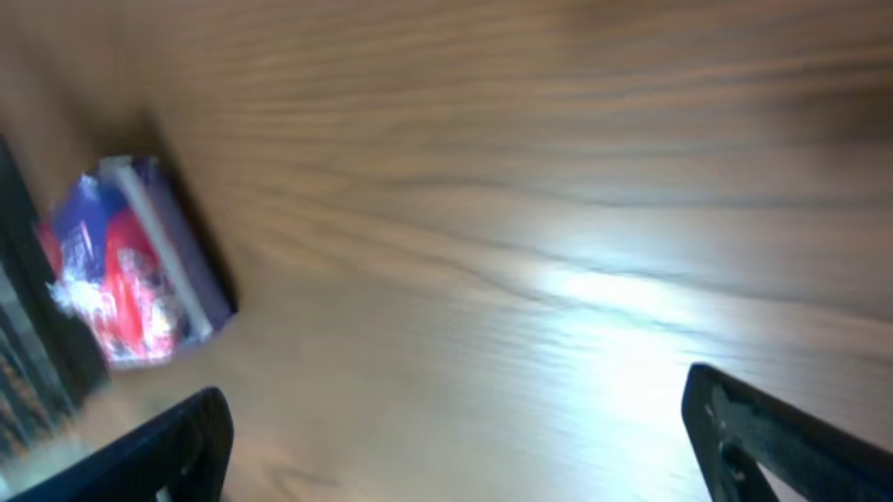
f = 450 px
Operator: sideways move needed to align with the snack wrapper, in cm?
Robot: 18.4 centimeters left
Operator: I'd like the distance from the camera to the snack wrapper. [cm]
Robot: 26.9 centimeters
